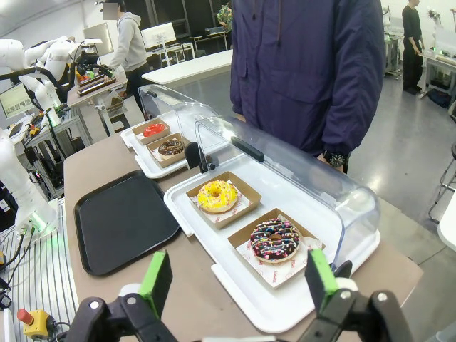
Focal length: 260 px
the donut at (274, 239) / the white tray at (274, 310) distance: 0.132 metres
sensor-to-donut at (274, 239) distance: 0.460 metres
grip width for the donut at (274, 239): 0.089 metres
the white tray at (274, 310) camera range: 0.383 metres
